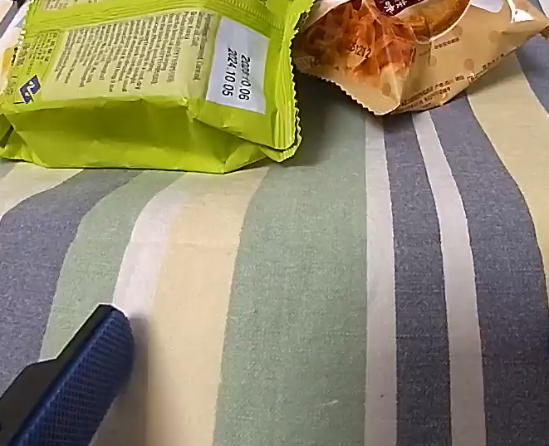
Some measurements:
I need to know if the point at (84, 5) is closer than 10 cm to the camera.
(1) Yes
(2) No
2
I need to know if the point at (303, 339) is closer than 18 cm to the camera.
(1) Yes
(2) No
1
I need to know if the point at (520, 410) is closer than 8 cm to the camera.
(1) Yes
(2) No
2
I need to know if the point at (443, 273) is closer than 30 cm to the camera.
(1) Yes
(2) No
1
I need to know if the point at (247, 306) is closer than 8.2 cm to the camera.
(1) No
(2) Yes
1
